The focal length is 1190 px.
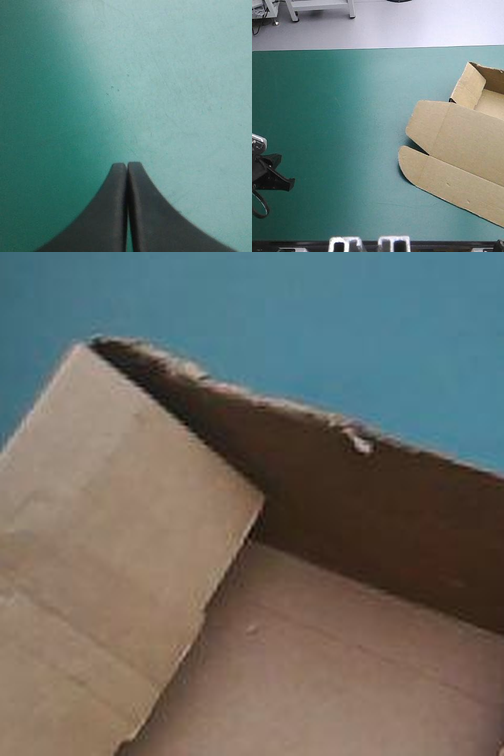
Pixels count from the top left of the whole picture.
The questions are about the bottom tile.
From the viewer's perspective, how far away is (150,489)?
445 mm

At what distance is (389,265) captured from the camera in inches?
24.43

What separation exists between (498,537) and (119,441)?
14.2cm

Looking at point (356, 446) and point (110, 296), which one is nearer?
point (356, 446)

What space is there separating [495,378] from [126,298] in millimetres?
188

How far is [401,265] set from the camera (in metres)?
0.62

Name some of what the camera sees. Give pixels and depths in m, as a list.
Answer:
- tray [365,679]: 0.510 m

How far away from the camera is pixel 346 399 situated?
0.58m

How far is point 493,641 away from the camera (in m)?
0.52

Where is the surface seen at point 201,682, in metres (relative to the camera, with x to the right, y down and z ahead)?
(-0.022, 0.076, 0.508)

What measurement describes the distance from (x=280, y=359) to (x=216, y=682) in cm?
17.2

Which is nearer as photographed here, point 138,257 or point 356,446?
point 356,446

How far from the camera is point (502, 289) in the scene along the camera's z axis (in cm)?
61.5

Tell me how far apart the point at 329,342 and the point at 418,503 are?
18.1 centimetres

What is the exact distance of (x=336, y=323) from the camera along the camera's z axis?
23.70 inches

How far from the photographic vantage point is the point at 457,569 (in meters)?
0.47

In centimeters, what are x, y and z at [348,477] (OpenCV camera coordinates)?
(3.6, -1.0, 44.1)
